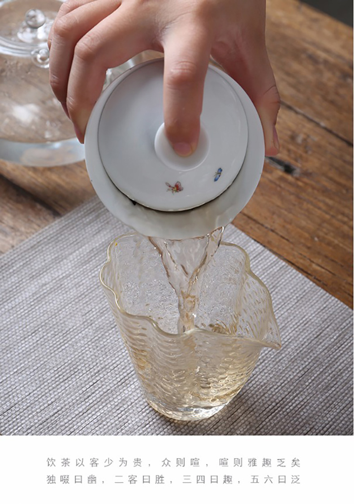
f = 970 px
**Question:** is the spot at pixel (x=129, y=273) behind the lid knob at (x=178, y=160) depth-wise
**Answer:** Yep.

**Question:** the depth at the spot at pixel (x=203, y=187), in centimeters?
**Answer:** It's 45.6 centimeters away.

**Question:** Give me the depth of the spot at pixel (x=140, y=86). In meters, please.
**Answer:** That's 0.452 meters.

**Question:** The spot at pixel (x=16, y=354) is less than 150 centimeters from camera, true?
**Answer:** Yep.

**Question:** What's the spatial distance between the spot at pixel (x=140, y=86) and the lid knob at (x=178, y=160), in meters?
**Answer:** I'd say 0.039 meters.

